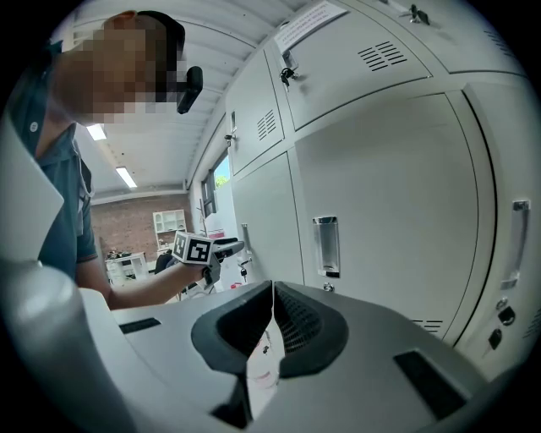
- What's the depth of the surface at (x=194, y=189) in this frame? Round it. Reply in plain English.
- The camera sees the surface at (x=194, y=189) at a depth of 334 cm.
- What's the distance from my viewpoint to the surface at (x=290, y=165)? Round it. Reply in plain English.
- The distance between the camera and the surface at (x=290, y=165) comes out to 26 cm.
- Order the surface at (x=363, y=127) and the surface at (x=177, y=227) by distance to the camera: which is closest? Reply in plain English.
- In the comparison between the surface at (x=363, y=127) and the surface at (x=177, y=227), the closer to the camera is the surface at (x=363, y=127).
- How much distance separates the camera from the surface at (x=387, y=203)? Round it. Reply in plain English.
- Seen from the camera, the surface at (x=387, y=203) lies at a depth of 14 cm.
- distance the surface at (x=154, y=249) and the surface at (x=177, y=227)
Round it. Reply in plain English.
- The distance separating the surface at (x=154, y=249) and the surface at (x=177, y=227) is roughly 112 cm.
